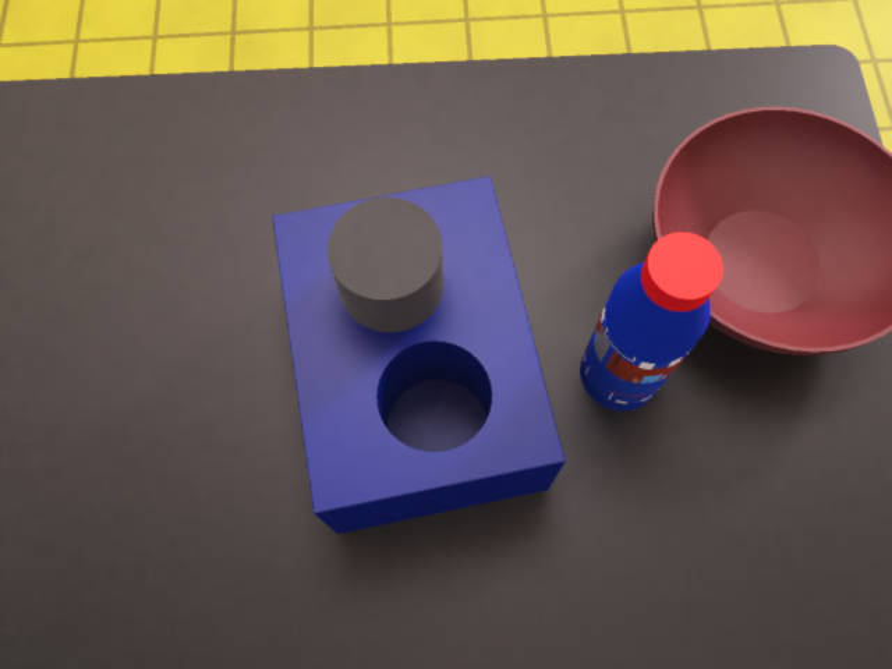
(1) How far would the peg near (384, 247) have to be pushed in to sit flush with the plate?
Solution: 0.039 meters
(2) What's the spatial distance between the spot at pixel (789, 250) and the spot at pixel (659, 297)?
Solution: 0.191 meters
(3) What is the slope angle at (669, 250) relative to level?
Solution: 0 degrees
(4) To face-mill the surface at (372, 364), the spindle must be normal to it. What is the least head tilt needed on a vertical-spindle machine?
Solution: 0 degrees
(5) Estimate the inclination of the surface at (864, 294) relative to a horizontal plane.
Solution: 43 degrees
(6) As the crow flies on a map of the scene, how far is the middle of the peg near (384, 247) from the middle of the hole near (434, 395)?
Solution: 0.061 meters
